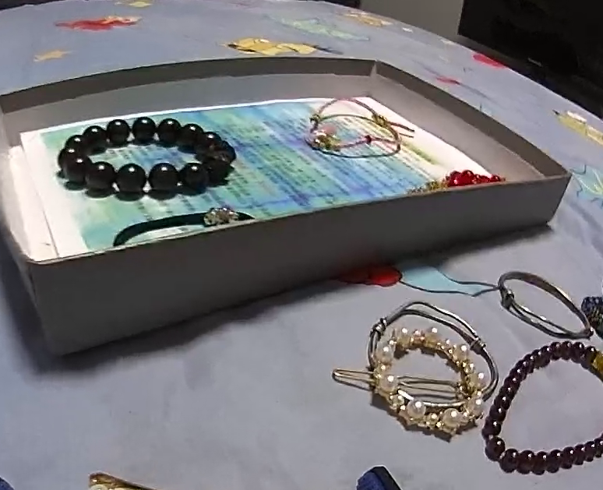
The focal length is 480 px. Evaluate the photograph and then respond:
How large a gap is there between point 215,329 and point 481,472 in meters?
0.094

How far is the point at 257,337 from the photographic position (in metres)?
0.150

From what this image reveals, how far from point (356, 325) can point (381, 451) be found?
49mm

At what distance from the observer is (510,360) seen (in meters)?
0.163

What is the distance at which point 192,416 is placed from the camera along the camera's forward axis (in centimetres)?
12.2

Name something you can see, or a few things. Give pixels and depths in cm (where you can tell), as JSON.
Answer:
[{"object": "pearl ring clip", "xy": [421, 378]}, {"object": "black bead bracelet", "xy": [145, 159]}, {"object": "grey box", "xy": [288, 262], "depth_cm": 16.0}, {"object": "purple bead bracelet", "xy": [555, 410]}, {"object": "pink cord bracelet", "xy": [356, 137]}]

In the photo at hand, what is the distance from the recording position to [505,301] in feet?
0.624

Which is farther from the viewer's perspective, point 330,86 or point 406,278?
point 330,86

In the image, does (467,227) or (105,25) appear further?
(105,25)

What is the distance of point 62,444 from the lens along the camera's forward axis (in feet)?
0.345

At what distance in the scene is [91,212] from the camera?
0.636ft

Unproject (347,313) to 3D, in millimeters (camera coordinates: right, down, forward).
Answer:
(16, 23, 167)

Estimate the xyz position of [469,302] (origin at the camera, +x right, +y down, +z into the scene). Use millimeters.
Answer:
(69, 20, 187)

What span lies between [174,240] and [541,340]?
5.76 inches

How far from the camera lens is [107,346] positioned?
137mm

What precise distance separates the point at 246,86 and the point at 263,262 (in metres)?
0.209

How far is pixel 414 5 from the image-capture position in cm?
193.3

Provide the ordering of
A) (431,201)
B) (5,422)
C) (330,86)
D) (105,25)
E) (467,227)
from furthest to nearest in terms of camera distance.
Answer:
(105,25), (330,86), (467,227), (431,201), (5,422)
